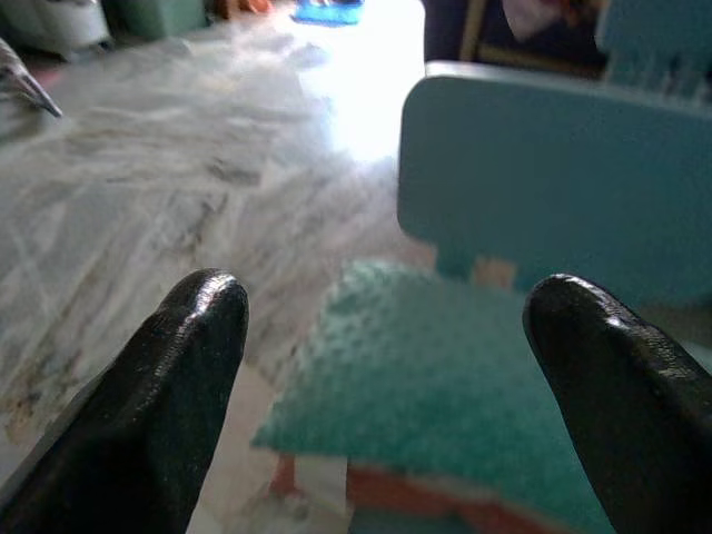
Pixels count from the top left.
Seen from the camera, which is farther off, the surface at (691, 83) or the surface at (513, 465)? Answer: surface at (691, 83)
Which is closer: the surface at (539, 217), the surface at (595, 413)? Answer: surface at (595, 413)
Range to the surface at (510, 218)? Report lengths in centimeters. Leave out the unit. Answer: 49.7
how far away is the surface at (601, 350) from the camera in this shot
Report lengths in centimeters. Leave out the unit. Answer: 7.7
Give me the depth of the surface at (692, 72). Report lengths in centimeters. Leave out the unit. Answer: 107.7
